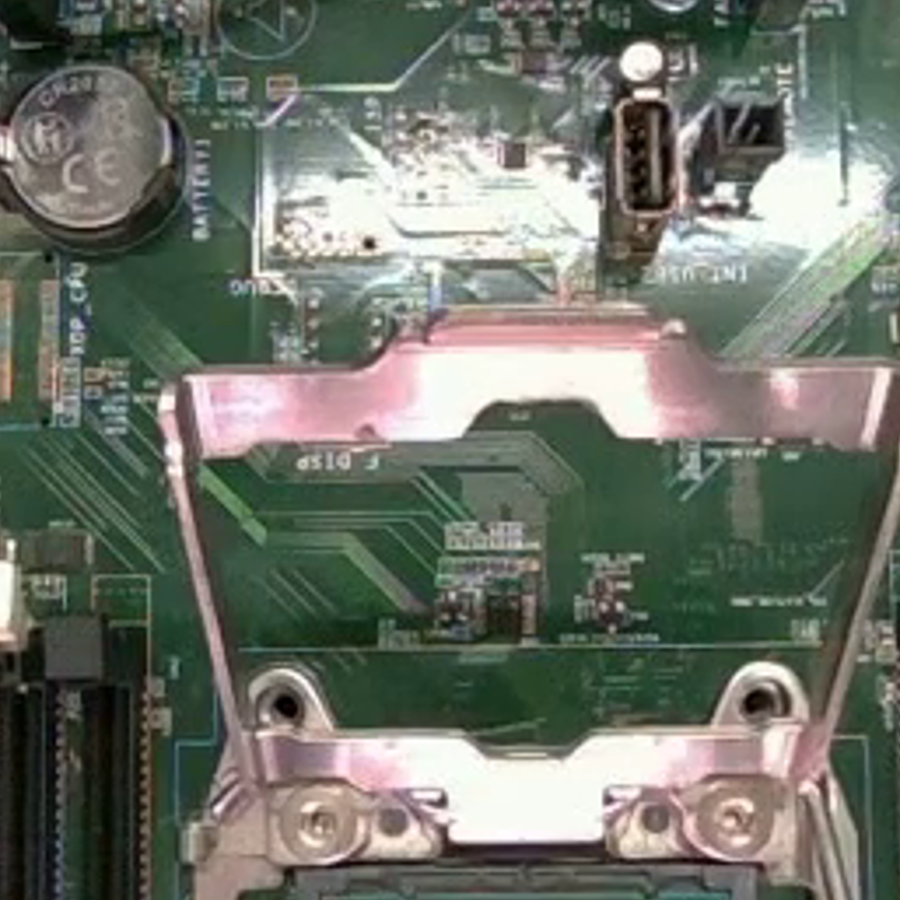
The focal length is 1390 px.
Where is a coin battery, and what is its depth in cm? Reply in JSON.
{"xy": [92, 145], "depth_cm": 16.3}
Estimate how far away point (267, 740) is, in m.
0.16
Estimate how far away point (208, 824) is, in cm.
15.9
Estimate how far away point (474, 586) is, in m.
0.16
